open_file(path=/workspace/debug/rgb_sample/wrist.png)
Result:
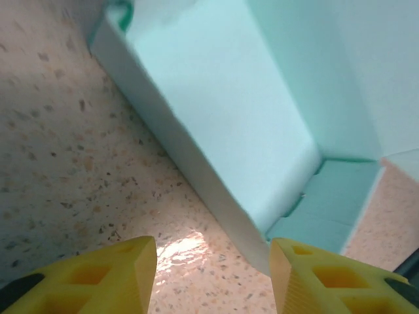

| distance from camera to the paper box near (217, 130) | 143 millimeters. |
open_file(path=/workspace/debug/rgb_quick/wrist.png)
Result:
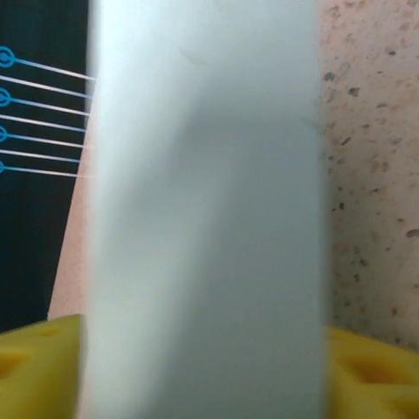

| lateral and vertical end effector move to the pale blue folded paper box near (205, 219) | 4 millimeters to the right and 41 millimeters up. |
